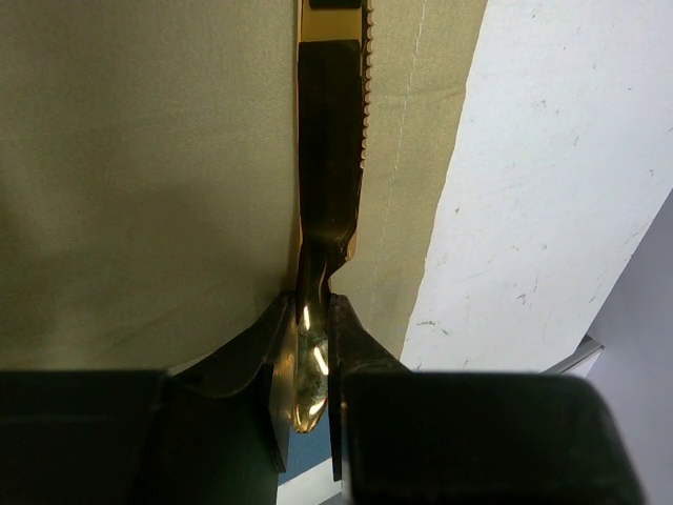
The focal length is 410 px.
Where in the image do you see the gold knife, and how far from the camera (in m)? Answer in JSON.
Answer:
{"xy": [330, 137], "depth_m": 0.114}

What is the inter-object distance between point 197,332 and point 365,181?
0.073 meters

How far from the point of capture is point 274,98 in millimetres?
104

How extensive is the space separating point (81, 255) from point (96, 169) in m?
0.022

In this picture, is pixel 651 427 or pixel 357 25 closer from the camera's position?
pixel 357 25

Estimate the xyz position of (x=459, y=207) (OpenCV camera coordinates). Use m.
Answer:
(0.055, -0.021, 0.174)

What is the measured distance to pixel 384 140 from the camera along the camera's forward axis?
12.9cm

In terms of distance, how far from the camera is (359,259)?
0.152m

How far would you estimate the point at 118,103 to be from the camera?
87 millimetres

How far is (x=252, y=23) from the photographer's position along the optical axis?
92mm

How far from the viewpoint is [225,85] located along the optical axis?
9.6 cm

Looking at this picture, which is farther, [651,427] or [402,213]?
[651,427]

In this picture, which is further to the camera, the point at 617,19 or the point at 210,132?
the point at 617,19

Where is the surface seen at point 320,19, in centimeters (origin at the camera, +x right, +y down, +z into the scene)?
(-0.2, -5.7, 9.8)

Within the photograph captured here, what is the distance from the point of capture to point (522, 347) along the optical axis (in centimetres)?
31.3

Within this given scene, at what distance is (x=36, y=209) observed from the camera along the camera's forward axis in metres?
0.089

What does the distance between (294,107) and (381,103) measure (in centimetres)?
2.8

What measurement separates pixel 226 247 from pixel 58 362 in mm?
55

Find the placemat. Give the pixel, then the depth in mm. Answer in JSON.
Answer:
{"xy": [147, 179], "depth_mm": 98}
